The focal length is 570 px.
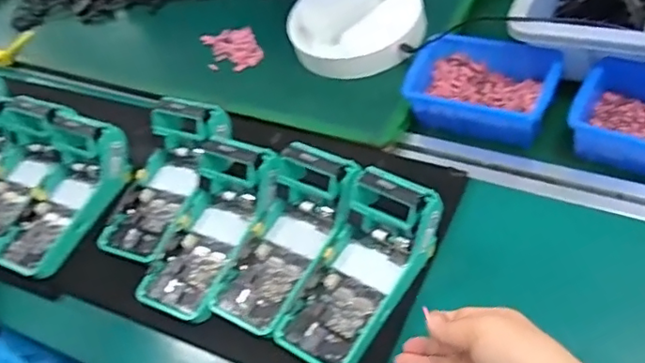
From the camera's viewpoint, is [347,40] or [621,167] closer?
[621,167]

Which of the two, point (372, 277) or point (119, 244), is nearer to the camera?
point (372, 277)

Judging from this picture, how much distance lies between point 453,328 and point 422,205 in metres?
0.122

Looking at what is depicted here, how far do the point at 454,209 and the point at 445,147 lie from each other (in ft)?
0.260

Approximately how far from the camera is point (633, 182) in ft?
1.634

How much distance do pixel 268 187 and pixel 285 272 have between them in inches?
3.27

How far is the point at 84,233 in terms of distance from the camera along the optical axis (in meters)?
0.629

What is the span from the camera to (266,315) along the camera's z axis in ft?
1.641

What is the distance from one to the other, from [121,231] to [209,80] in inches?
8.50

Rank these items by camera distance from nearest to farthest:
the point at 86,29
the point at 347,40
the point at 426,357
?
1. the point at 426,357
2. the point at 347,40
3. the point at 86,29

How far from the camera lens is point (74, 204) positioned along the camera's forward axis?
65.9 cm

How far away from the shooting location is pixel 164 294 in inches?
21.64

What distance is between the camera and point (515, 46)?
1.902 feet

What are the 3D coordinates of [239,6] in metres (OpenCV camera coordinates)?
(-0.104, -0.230, 0.807)

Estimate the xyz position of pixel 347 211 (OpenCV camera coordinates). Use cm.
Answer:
(2.4, 2.8, 50.7)

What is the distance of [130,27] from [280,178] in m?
0.425

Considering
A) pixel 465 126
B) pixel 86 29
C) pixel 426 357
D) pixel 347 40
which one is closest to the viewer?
pixel 426 357

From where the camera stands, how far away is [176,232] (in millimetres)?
586

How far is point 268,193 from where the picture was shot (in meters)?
0.551

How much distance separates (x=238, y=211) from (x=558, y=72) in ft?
1.153

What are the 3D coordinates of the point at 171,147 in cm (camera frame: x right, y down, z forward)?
(-15.3, -3.3, 62.9)

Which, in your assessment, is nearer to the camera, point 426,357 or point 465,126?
point 426,357

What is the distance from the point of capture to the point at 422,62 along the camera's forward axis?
602 millimetres
